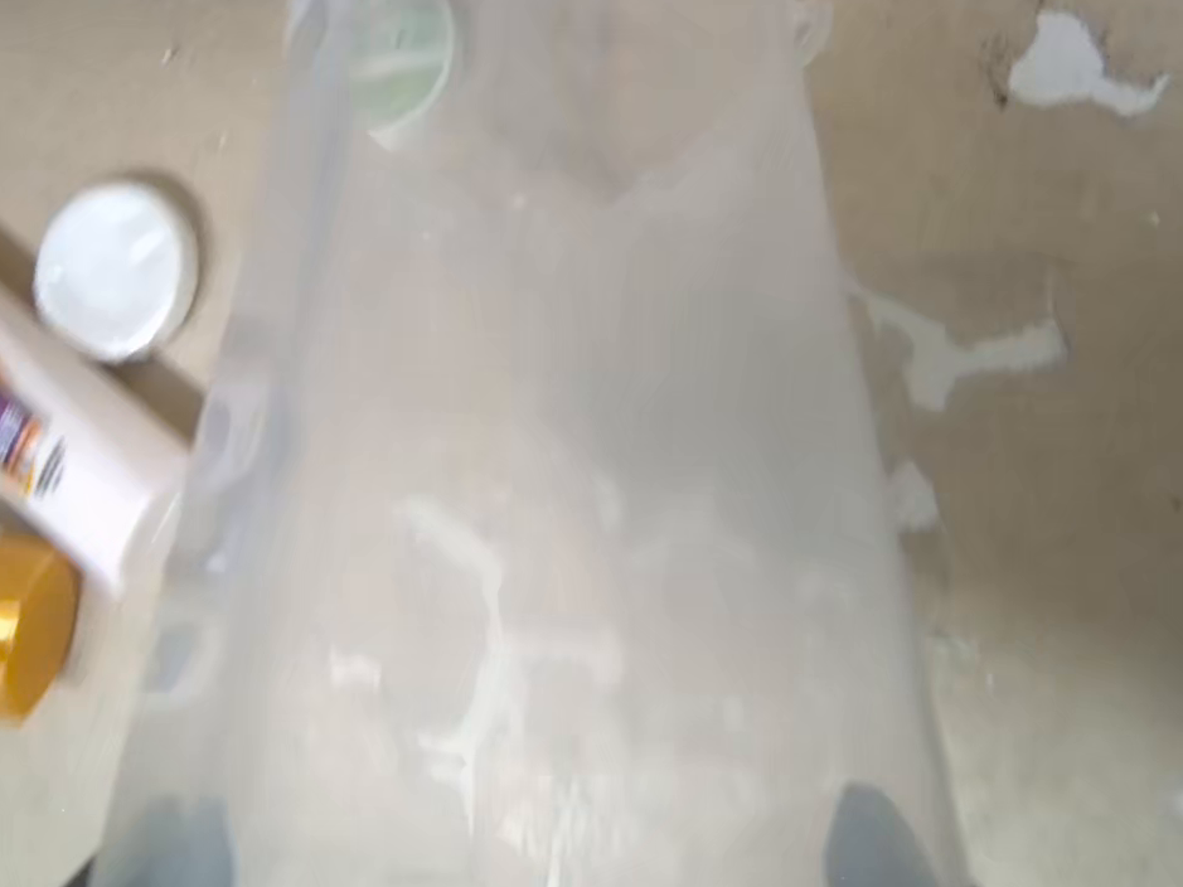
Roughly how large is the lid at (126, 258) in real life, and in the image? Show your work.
Actual size ≈ 4.6 cm
Edge pixels: (65, 338), (171, 200)
Size in pixels = √((171 - 65)² + (338 - 200)²) = 174 px
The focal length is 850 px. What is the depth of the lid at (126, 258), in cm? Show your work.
Distance = focal length · actual size / size in pixels = 850 · 4.6 / 174 = 22.5 cm
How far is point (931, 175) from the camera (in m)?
0.195
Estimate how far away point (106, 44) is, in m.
0.254
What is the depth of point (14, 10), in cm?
26.4
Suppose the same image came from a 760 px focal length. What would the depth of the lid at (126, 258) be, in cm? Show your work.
Distance = focal length · actual size / size in pixels = 760 · 4.6 / 174 = 20.1 cm
